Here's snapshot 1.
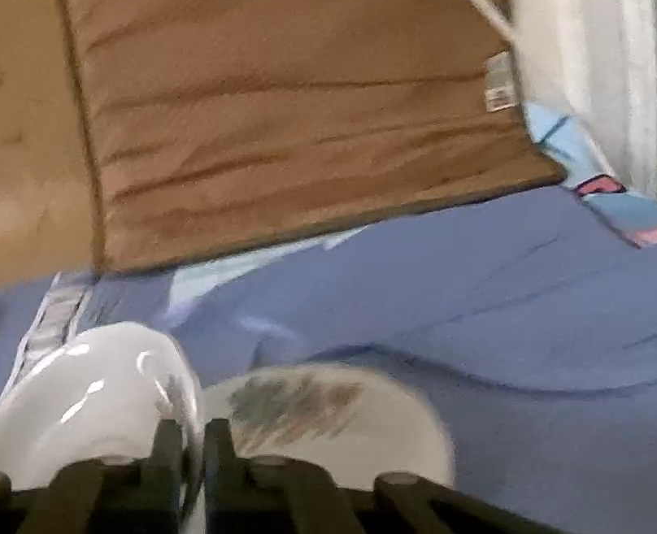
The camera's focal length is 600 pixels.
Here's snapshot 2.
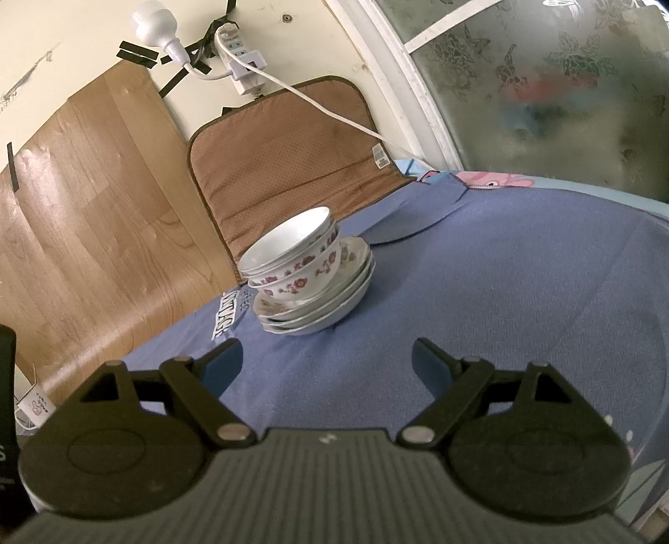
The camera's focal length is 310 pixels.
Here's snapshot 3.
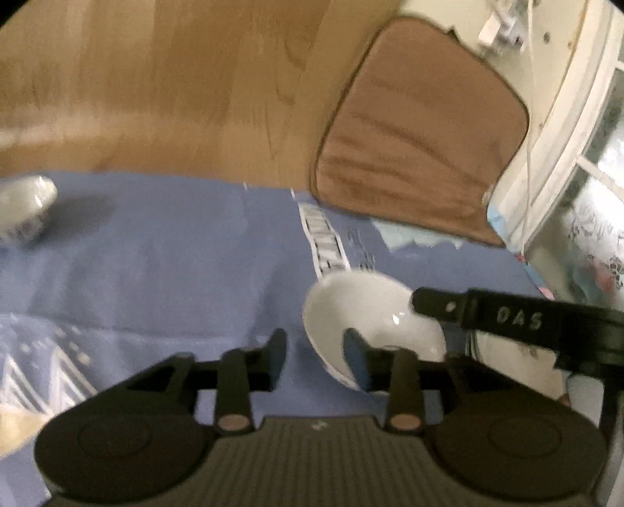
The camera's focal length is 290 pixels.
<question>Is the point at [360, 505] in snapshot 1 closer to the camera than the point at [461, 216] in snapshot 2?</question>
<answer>Yes.</answer>
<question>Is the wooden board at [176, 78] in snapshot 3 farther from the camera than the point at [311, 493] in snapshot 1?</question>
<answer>Yes.</answer>
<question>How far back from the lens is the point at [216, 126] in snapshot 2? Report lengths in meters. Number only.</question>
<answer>0.535</answer>
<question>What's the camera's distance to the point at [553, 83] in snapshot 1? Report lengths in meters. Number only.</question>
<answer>0.553</answer>
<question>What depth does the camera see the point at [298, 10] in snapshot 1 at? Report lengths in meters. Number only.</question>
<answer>0.460</answer>
